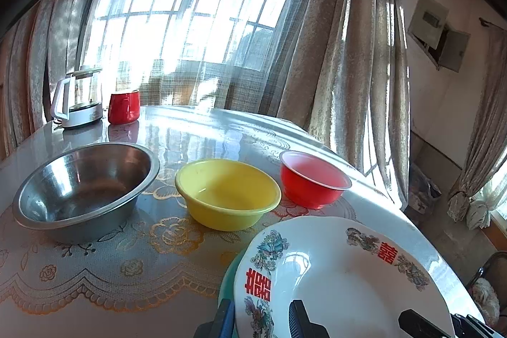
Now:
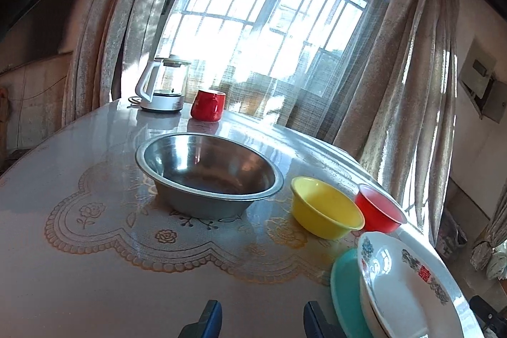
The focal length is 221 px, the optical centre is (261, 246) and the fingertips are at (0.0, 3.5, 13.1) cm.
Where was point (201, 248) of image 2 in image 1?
[75, 280]
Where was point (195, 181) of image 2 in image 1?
[86, 199]
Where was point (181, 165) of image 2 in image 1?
[65, 189]
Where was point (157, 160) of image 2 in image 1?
[32, 200]
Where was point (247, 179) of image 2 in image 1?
[129, 179]
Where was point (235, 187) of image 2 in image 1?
[120, 192]
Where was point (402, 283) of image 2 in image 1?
[352, 275]
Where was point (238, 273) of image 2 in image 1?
[107, 303]
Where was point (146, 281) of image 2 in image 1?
[26, 328]
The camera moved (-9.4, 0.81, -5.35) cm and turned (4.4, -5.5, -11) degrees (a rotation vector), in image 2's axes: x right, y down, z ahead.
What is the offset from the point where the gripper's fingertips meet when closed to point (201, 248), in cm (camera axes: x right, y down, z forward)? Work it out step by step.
Match in image 1: (75, 280)
Lens distortion: too large to triangulate
Estimated depth ~ 20.5 cm
Right of the camera = (x - centre x) * depth / focal length = (201 - 261) * 20.5 / 221 = -5.6 cm
Down from the camera = (y - centre y) * depth / focal length = (248 - 246) * 20.5 / 221 = 0.2 cm
Offset = (right, down, depth) - fingertips = (-5.6, 0.2, 20.5) - (0.0, 3.5, 13.1) = (-5.6, -3.3, 7.4) cm
Between the fingers? no
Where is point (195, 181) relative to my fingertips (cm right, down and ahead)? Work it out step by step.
Match in image 1: (86, 199)
Lens distortion: too large to triangulate
Estimated depth ~ 27.3 cm
Right of the camera ~ -8.7 cm
Down from the camera ~ -8.7 cm
Offset = (right, down, depth) - fingertips = (-8.7, -8.7, 27.3) - (0.0, 3.5, 13.1) = (-8.7, -12.2, 14.2) cm
Between the fingers? no
